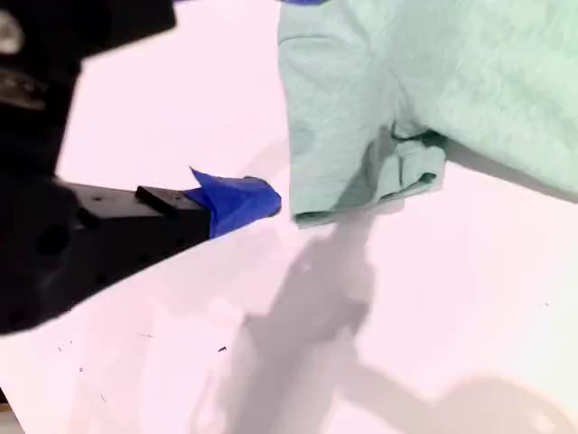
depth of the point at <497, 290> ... 0.100 meters
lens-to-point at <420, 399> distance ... 0.106 meters
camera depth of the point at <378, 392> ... 0.113 meters
